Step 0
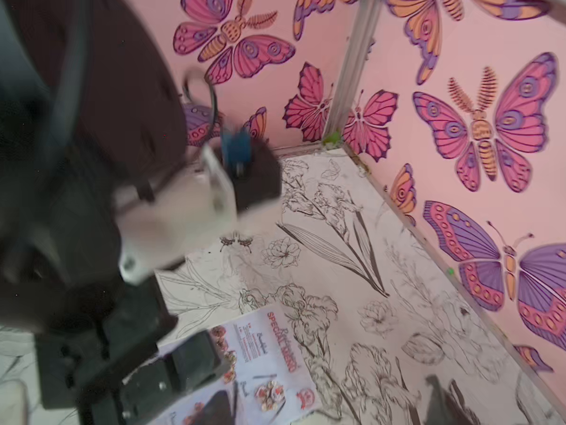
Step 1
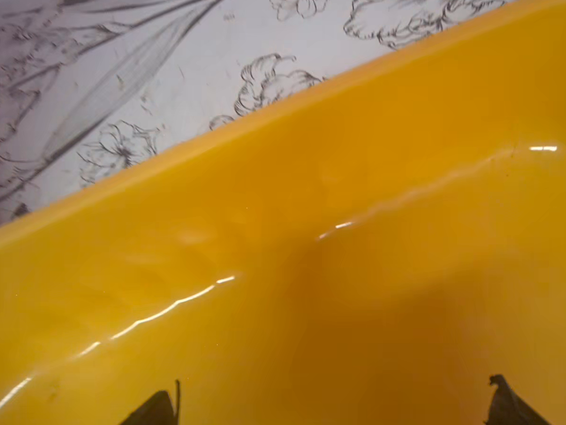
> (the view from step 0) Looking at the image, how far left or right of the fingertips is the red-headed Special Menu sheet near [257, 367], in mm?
91 millimetres left.
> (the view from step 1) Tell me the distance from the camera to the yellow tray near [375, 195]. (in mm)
It's about 160 millimetres away.
